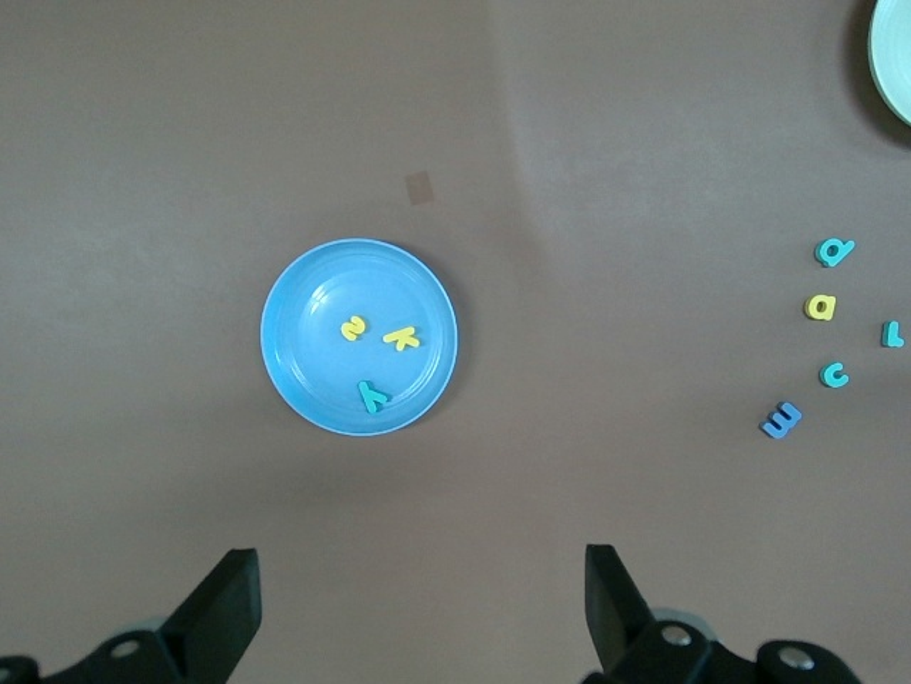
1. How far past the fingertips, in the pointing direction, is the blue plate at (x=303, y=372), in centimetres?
40.9
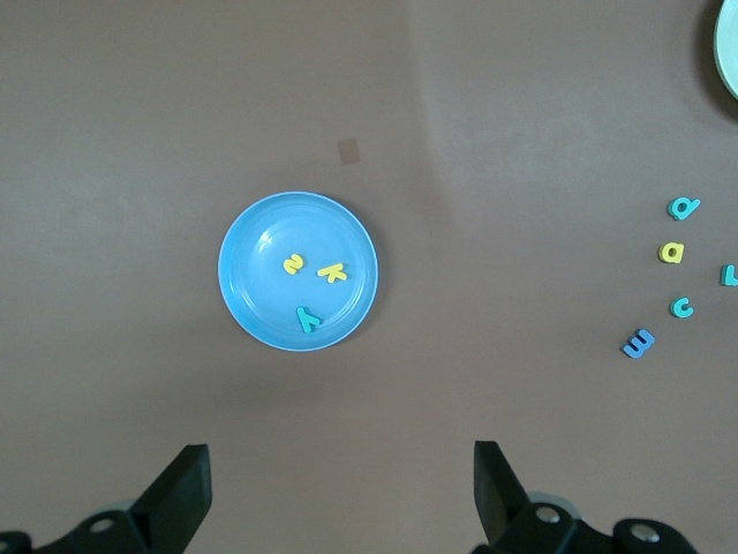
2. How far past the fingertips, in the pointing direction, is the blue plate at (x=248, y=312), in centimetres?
40.6
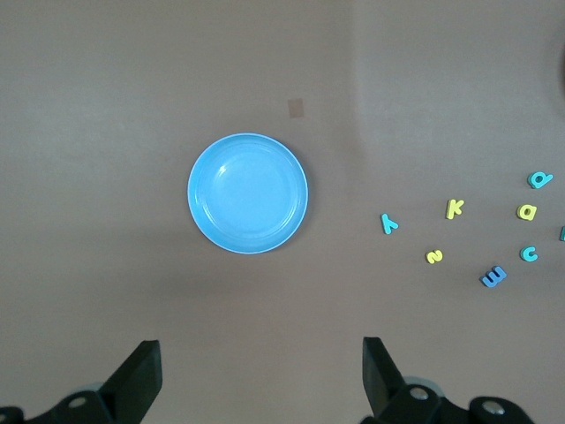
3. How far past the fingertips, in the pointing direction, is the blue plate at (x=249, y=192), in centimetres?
42.1
